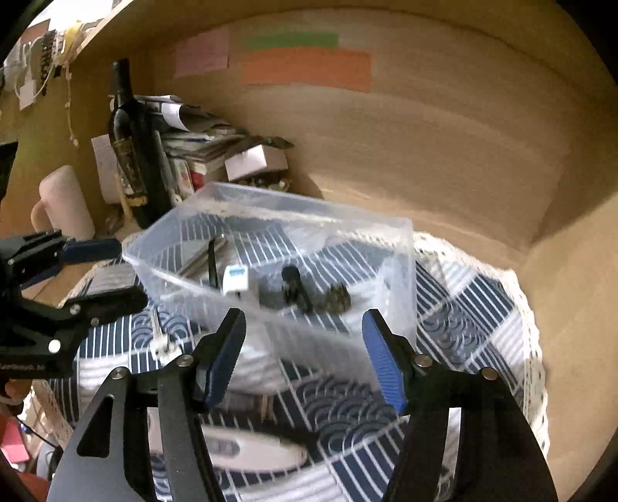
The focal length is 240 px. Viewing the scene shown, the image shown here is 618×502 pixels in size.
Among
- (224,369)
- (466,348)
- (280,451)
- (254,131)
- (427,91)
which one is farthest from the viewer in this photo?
(254,131)

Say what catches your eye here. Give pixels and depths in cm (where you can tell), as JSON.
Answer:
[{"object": "dark wine bottle", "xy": [133, 151], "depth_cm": 25.0}, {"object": "key", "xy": [160, 344], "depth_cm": 19.1}, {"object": "pink mug", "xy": [66, 201]}, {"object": "blue-and-white patterned cloth", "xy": [464, 309], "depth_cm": 23.4}, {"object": "black rod", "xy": [211, 263], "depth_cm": 26.0}, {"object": "white charger", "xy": [236, 279], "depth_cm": 21.0}]

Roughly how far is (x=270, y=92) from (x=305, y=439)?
1.405ft

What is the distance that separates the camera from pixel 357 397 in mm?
170

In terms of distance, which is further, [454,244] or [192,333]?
[454,244]

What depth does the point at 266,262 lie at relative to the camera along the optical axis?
284mm

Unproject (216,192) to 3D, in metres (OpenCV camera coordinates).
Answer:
(-0.116, -0.084, 0.295)

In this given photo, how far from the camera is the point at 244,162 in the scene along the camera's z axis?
12.52 inches

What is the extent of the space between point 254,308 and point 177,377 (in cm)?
8.8

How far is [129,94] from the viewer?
21.1 cm

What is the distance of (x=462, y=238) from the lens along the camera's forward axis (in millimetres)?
315

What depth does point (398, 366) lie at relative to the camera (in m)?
0.073

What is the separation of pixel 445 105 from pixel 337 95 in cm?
14.8

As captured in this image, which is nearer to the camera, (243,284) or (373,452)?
(373,452)

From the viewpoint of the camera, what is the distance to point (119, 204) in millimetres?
376

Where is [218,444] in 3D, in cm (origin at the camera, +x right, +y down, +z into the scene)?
(-6.0, 13.3, 12.1)

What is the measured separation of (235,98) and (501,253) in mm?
510

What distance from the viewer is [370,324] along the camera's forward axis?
105 millimetres
